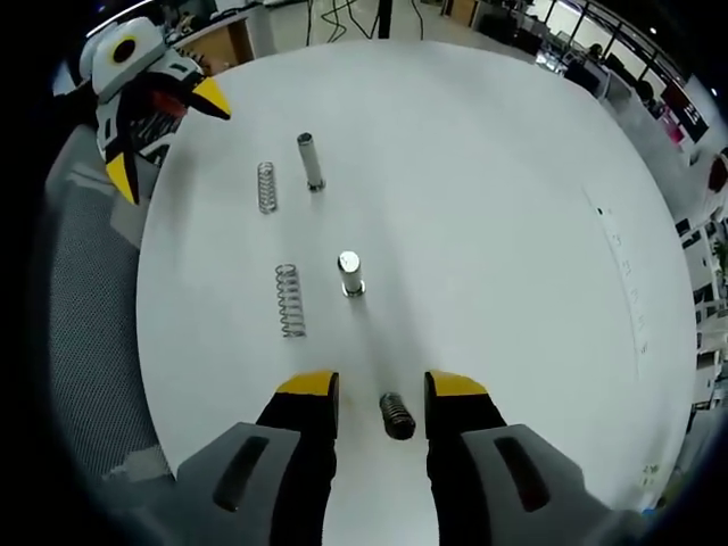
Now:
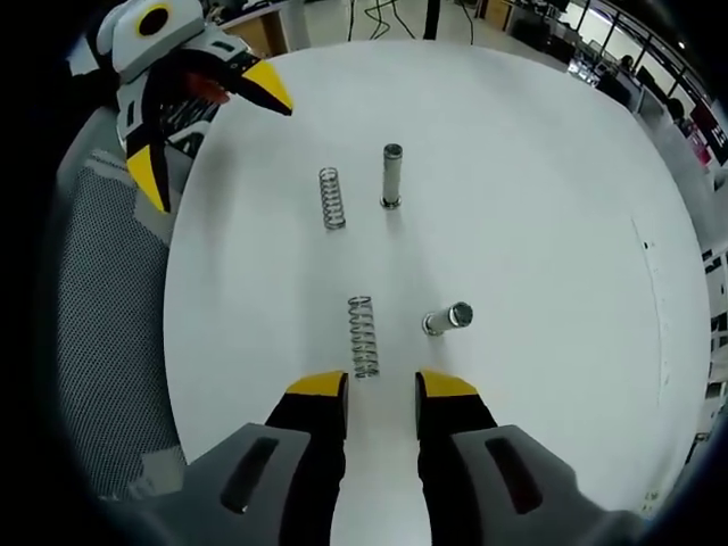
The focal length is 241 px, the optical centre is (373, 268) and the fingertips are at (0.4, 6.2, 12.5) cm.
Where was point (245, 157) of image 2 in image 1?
[205, 160]
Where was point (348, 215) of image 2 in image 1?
[283, 202]
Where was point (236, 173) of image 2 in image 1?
[196, 175]
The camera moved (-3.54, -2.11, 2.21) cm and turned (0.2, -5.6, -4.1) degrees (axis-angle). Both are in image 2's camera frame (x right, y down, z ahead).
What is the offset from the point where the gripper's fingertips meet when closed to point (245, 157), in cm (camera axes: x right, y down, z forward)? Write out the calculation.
Match in image 1: (205, 160)
Lens distortion: too large to triangulate
Estimated depth ≈ 21.0 cm
Right of the camera ≈ -13.6 cm
Down from the camera ≈ -11.7 cm
From the fingertips = (right, down, depth) − fingertips = (-13.6, -11.7, 21.0) − (0.4, 6.2, 12.5) = (-14.0, -17.9, 8.5) cm
Between the fingers? no
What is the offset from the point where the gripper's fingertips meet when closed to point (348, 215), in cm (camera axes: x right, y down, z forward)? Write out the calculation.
Match in image 1: (283, 202)
Lens distortion: too large to triangulate
Estimated depth ≈ 18.1 cm
Right of the camera = (x − centre x) × depth / focal length = (348 − 373) × 18.1 / 241 = -1.9 cm
Down from the camera = (y − centre y) × depth / focal length = (215 − 268) × 18.1 / 241 = -4.0 cm
From the fingertips = (right, down, depth) − fingertips = (-1.9, -4.0, 18.1) − (0.4, 6.2, 12.5) = (-2.3, -10.2, 5.6) cm
Between the fingers? no
